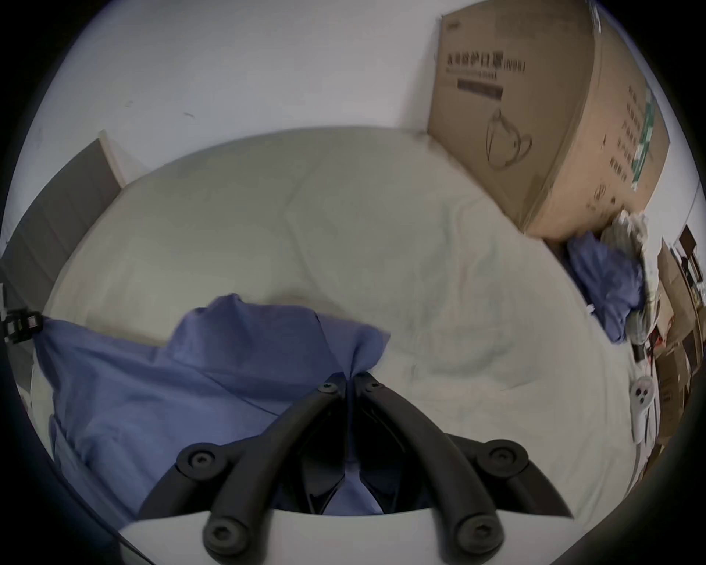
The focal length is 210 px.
What's the camera's distance to the spot at pixel (x=404, y=195)? Give it in cm.

29.9

What depth does the camera see the spot at pixel (x=245, y=122) at? Give it in cm.

56.4

Depth estimate for the spot at pixel (x=478, y=131), please. Give it in cm.

34.3

What distance is there between the spot at pixel (x=428, y=294) and the spot at pixel (x=404, y=195)? Give it in cm.

17.9

Can you tell if the spot at pixel (x=427, y=394) is more than 7 cm away from the camera? (yes/no)

yes

Estimate the real-world distance between the spot at pixel (x=478, y=131) and the spot at pixel (x=426, y=369). Give it in cm.

51.6

How far back from the lens is the spot at pixel (x=355, y=157)? Give it in cm.

38.8

